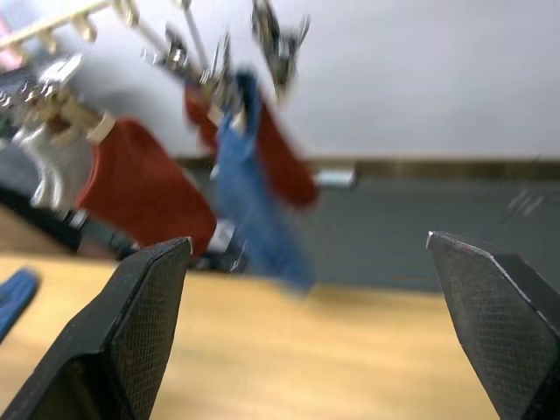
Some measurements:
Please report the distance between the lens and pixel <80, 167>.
316 mm
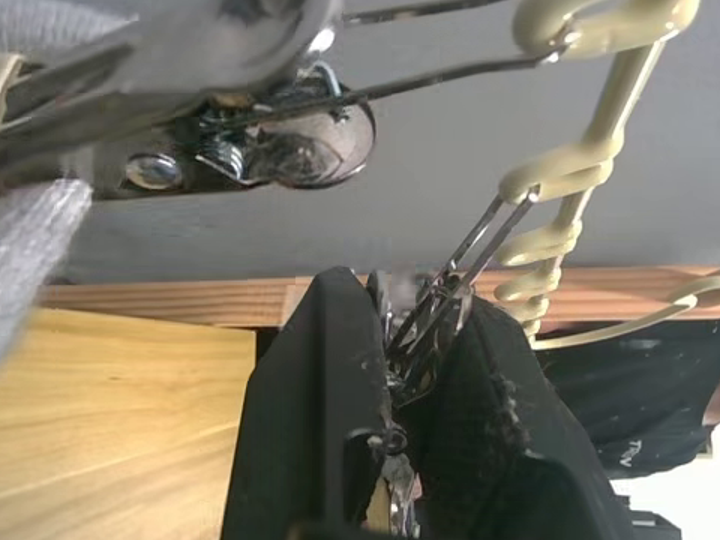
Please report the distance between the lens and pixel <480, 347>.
75 mm
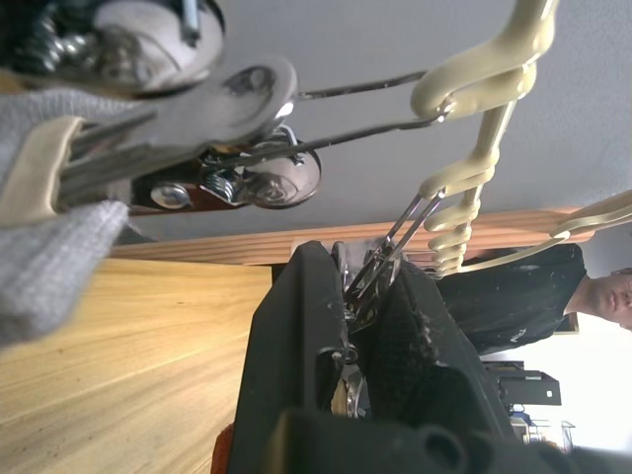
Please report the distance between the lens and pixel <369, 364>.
80 mm
